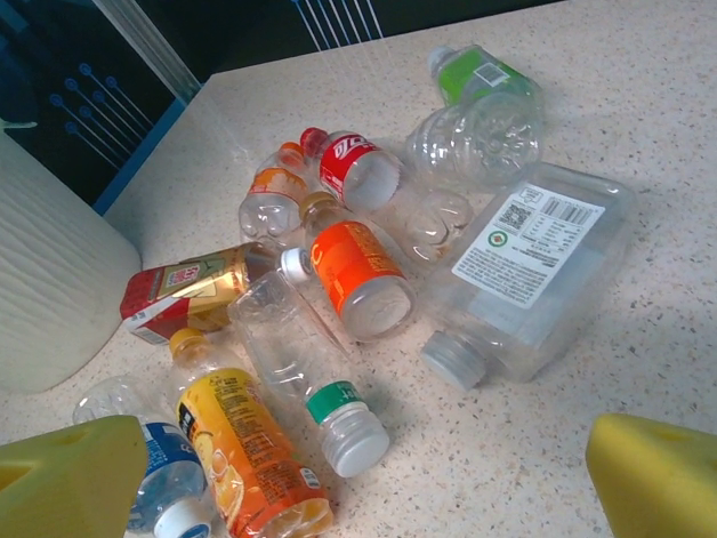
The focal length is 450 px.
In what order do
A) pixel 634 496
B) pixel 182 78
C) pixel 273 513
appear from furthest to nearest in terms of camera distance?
pixel 182 78 > pixel 273 513 > pixel 634 496

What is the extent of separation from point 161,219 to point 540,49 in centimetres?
50.3

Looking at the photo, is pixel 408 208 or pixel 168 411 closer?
pixel 408 208

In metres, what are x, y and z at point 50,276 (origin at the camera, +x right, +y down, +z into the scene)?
(-0.303, 0.008, 0.435)

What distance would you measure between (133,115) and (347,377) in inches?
28.12

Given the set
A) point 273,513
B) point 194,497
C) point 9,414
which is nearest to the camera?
point 273,513

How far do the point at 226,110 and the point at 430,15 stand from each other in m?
0.340

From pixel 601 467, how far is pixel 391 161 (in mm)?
333

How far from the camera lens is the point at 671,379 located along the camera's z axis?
0.831 feet

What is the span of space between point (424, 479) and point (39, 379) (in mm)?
430

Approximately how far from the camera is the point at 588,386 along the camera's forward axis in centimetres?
27.0

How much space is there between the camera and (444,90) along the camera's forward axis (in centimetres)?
42.5

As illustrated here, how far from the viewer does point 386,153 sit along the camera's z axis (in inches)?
15.63

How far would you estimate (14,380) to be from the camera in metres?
0.466

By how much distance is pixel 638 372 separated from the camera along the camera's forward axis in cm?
26.2

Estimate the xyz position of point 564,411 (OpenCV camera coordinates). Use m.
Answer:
(0.124, 0.086, 0.267)

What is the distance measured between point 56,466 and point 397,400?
265 millimetres

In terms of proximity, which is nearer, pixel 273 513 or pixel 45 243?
pixel 273 513

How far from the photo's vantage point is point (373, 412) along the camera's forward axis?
1.045 feet

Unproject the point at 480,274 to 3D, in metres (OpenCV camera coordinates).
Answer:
(0.078, 0.004, 0.286)

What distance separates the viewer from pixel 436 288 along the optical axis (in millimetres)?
294

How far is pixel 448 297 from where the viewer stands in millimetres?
286

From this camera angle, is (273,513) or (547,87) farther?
(547,87)
